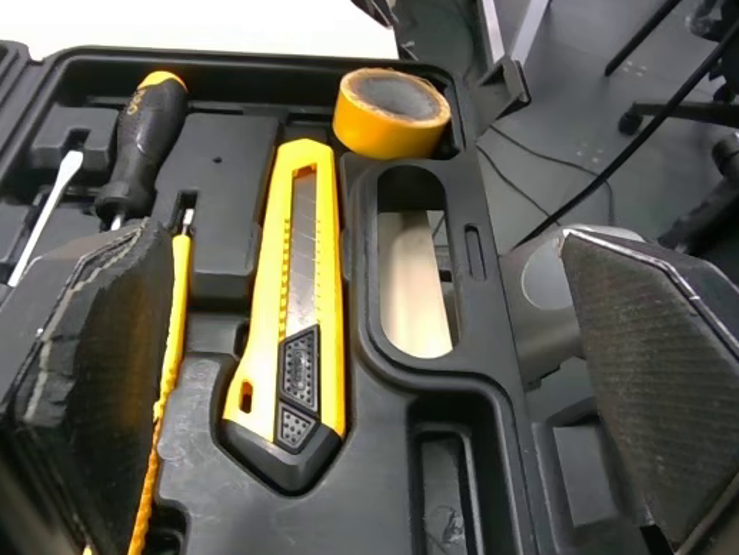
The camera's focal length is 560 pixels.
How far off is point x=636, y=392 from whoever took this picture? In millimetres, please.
approximately 81 millimetres

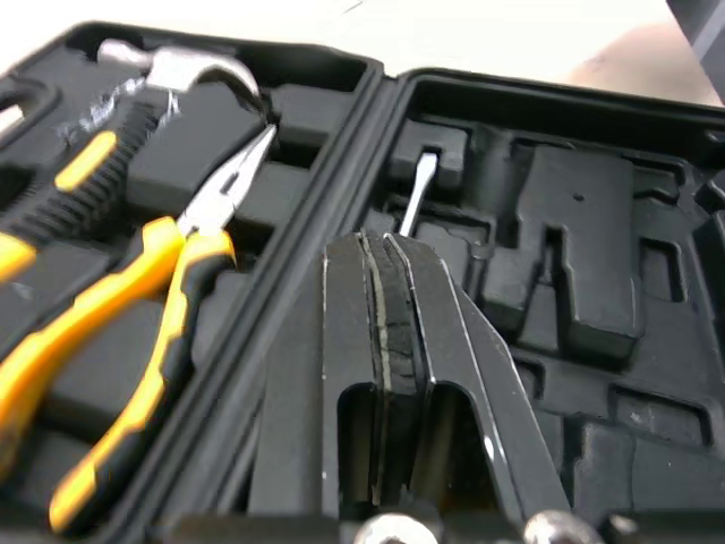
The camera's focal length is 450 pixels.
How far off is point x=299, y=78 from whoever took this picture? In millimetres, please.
approximately 211 millimetres

